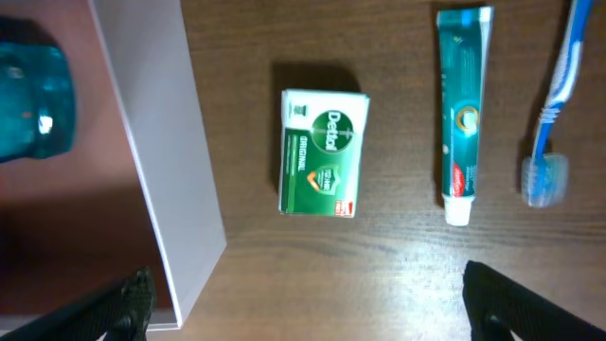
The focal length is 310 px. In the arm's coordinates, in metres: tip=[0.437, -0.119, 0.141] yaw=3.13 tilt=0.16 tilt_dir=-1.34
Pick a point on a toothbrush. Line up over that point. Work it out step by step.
Toothbrush: at (543, 167)
Spot straight below the gripper: (308, 172)
Error right in the picture ~ 0.164 m
Error up in the picture ~ 0.003 m
Picture right, in the arm's axes = (cos(yaw), sin(yaw)) = (cos(3.13), sin(3.13)) = (-1.000, 0.012)
Picture up, in the arm's axes = (-sin(yaw), cos(yaw)) = (-0.012, -1.000)
Move = error right * picture right + error up * picture up = 0.164 * (-1.000, 0.012) + 0.003 * (-0.012, -1.000) = (-0.164, -0.001) m
Target = tip + move = (0.437, -0.119) + (-0.164, -0.001) = (0.273, -0.120) m
Length of the move = sqrt((-0.164)**2 + (-0.001)**2) = 0.164 m
Lined up to begin with (within 0.02 m)? 0.164 >= 0.02, so no
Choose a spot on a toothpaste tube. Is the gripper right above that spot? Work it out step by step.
Toothpaste tube: at (464, 24)
Spot straight below the gripper: (308, 172)
Error right in the picture ~ 0.099 m
Error up in the picture ~ 0.096 m
Picture right, in the arm's axes = (cos(yaw), sin(yaw)) = (cos(3.13), sin(3.13)) = (-1.000, 0.012)
Picture up, in the arm's axes = (-sin(yaw), cos(yaw)) = (-0.012, -1.000)
Move = error right * picture right + error up * picture up = 0.099 * (-1.000, 0.012) + 0.096 * (-0.012, -1.000) = (-0.100, -0.095) m
Target = tip + move = (0.437, -0.119) + (-0.100, -0.095) = (0.337, -0.214) m
Length of the move = sqrt((-0.100)**2 + (-0.095)**2) = 0.138 m
Lined up (within 0.02 m)? 0.138 >= 0.02, so no
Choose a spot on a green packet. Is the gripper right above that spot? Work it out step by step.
Green packet: at (325, 115)
Spot straight below the gripper: (308, 172)
Error right in the picture ~ 0.011 m
Error up in the picture ~ 0.039 m
Picture right, in the arm's axes = (cos(yaw), sin(yaw)) = (cos(3.13), sin(3.13)) = (-1.000, 0.012)
Picture up, in the arm's axes = (-sin(yaw), cos(yaw)) = (-0.012, -1.000)
Move = error right * picture right + error up * picture up = 0.011 * (-1.000, 0.012) + 0.039 * (-0.012, -1.000) = (-0.011, -0.039) m
Target = tip + move = (0.437, -0.119) + (-0.011, -0.039) = (0.426, -0.158) m
Length of the move = sqrt((-0.011)**2 + (-0.039)**2) = 0.041 m
Lined up (within 0.02 m)? 0.041 >= 0.02, so no
